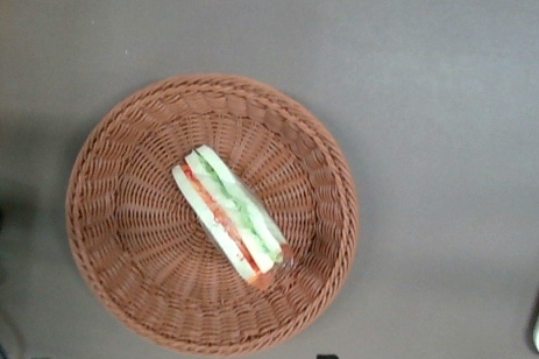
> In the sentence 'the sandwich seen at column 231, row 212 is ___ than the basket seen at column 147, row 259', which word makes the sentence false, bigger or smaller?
bigger
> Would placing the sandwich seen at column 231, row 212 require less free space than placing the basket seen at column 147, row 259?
yes
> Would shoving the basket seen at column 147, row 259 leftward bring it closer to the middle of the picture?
no
